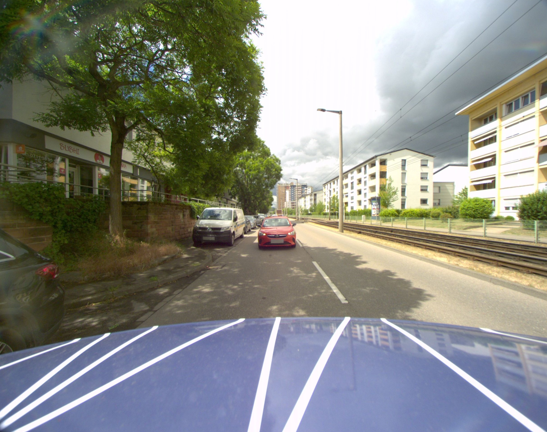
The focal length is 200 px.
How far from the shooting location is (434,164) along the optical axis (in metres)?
41.9

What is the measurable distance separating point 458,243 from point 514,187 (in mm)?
18834

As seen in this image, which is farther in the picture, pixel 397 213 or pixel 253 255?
pixel 397 213

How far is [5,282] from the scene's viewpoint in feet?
5.97

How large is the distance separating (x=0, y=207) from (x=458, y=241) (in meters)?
18.2

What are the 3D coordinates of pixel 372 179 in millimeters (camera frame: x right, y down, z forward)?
(22410, -8204, 45925)

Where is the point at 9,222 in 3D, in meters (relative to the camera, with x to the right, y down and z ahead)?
(-4.82, 0.13, 3.87)

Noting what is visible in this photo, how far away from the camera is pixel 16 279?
194 cm

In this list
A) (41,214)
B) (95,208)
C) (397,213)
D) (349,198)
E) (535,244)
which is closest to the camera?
(41,214)

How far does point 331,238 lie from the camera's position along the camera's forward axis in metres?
13.1

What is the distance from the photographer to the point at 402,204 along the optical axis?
42053 mm

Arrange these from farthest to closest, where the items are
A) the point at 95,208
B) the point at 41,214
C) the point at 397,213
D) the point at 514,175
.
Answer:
the point at 397,213
the point at 514,175
the point at 95,208
the point at 41,214

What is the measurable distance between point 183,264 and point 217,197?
11.9ft

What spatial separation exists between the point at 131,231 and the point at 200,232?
8.51 ft

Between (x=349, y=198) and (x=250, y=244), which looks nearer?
(x=250, y=244)

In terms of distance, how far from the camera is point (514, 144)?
20800 millimetres

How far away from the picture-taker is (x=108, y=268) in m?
4.84

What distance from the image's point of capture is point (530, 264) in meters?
6.44

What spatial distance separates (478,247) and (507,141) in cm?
2156

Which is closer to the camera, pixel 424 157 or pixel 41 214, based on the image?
pixel 41 214

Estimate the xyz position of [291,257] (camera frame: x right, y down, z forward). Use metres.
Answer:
(0.70, 1.57, 7.80)

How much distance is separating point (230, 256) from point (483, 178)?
1265 inches

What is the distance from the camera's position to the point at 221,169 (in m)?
6.79
